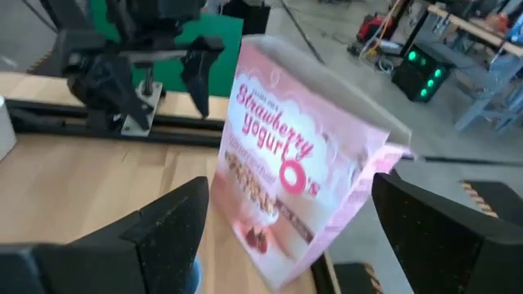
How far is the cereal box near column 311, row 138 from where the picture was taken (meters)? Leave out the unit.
0.260

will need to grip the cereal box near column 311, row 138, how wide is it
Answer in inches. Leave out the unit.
7.7

